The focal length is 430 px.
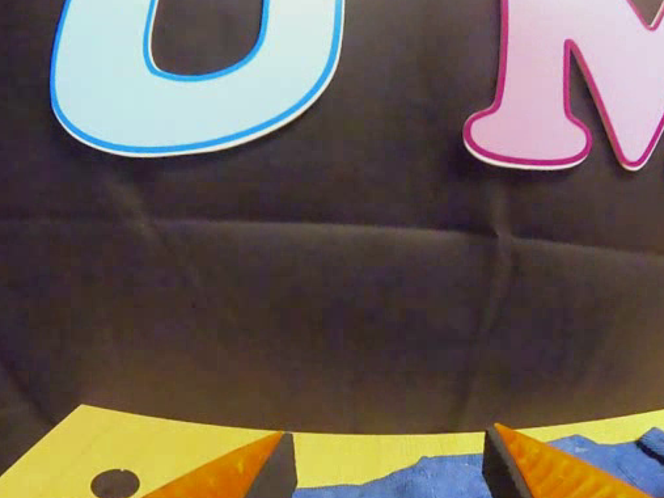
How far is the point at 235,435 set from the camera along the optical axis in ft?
1.288

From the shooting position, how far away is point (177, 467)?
0.348 metres

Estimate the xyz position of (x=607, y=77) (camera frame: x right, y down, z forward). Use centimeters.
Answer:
(22.1, -17.1, 26.9)

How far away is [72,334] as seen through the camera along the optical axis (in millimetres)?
392

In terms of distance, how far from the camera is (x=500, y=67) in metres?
0.276

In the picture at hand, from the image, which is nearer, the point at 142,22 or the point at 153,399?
the point at 142,22

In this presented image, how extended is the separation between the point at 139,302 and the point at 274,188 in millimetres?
180

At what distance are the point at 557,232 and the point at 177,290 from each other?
33.5 centimetres

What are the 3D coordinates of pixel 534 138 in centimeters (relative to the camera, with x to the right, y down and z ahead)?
(15.5, -10.3, 29.1)

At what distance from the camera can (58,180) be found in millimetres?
341

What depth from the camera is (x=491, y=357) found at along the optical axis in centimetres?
35.2

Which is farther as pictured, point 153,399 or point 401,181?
point 153,399

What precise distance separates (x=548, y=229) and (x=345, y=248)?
171 mm

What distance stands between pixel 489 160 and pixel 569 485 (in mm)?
269

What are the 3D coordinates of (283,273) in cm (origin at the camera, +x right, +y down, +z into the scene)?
(-4.0, 2.2, 34.3)

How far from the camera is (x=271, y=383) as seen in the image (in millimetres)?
377

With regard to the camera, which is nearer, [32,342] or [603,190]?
[603,190]

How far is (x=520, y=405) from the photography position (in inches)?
14.38

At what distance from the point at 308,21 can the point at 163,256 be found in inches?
9.95

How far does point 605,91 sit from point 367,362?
1.128ft

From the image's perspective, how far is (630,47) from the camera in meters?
0.259
